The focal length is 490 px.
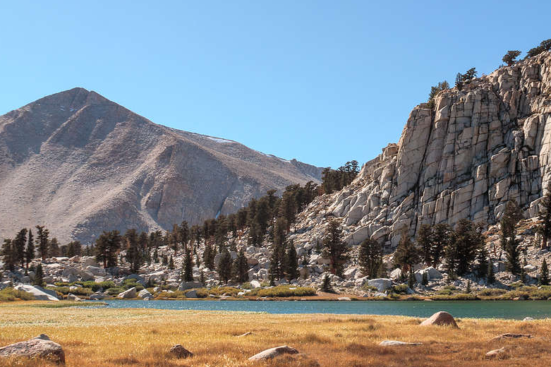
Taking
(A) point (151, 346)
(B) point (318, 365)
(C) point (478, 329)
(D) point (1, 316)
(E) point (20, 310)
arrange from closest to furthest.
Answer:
1. (B) point (318, 365)
2. (A) point (151, 346)
3. (C) point (478, 329)
4. (D) point (1, 316)
5. (E) point (20, 310)

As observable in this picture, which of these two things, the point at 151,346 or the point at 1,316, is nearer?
the point at 151,346

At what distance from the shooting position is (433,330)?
36.7 meters

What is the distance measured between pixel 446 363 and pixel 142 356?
1555 centimetres

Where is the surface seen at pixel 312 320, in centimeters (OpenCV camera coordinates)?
(420, 1503, 5269)

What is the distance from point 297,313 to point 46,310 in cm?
3414

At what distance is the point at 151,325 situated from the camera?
46.4 meters

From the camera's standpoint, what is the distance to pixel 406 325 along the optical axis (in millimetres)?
42629

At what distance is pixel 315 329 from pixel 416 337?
10159 mm

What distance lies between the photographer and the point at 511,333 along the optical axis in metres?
33.0

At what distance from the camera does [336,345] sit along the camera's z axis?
99.0 feet

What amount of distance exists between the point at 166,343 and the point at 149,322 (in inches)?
792

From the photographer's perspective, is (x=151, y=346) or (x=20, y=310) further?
(x=20, y=310)

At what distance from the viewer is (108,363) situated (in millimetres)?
24016

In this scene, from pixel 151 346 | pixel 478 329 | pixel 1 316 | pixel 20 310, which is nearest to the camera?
pixel 151 346

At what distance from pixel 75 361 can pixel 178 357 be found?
460 cm

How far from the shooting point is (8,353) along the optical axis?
78.5 feet

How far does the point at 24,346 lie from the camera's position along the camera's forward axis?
2471cm

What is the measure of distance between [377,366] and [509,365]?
660cm

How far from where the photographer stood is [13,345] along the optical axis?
25.1 meters

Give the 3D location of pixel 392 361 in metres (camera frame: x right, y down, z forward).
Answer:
(6.03, 9.14, 24.00)

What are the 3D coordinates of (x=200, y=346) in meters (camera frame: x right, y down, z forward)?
(-4.21, 9.78, 30.00)
